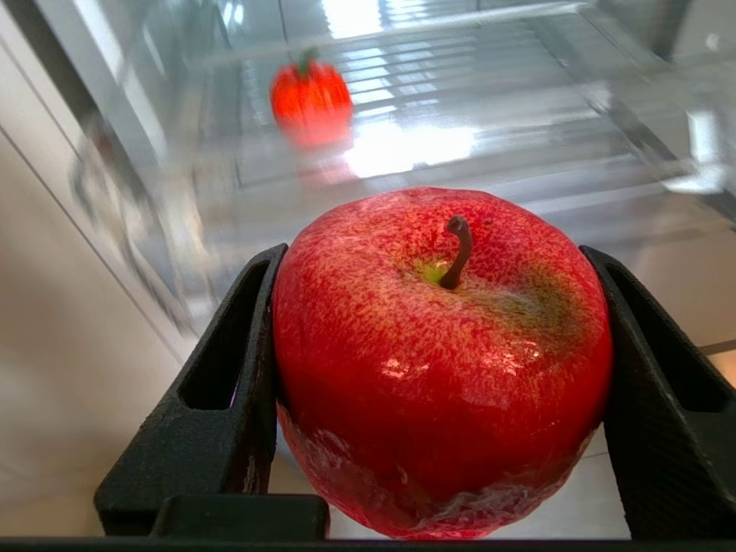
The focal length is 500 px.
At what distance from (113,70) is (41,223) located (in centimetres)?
22.9

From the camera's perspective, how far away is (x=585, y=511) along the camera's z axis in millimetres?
1006

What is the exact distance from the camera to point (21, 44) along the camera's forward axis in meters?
0.437

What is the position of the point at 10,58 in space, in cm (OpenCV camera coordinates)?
(-30.7, -18.7, 44.2)

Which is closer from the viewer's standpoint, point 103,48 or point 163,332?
point 103,48

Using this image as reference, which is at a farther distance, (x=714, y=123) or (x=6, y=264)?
(x=6, y=264)

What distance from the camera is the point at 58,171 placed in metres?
0.534

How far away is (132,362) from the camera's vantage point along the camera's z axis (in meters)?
0.809

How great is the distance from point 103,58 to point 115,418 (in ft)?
2.312

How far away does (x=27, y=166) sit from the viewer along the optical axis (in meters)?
0.524

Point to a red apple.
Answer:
(441, 360)

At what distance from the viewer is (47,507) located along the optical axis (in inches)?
46.75

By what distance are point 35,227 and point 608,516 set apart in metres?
1.112

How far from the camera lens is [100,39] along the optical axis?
432 mm

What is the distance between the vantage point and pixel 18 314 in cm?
68.7

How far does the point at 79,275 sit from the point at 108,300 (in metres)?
0.057

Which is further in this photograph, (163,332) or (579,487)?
(579,487)

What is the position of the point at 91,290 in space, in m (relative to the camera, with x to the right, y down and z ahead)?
(-0.364, 0.019, 0.675)
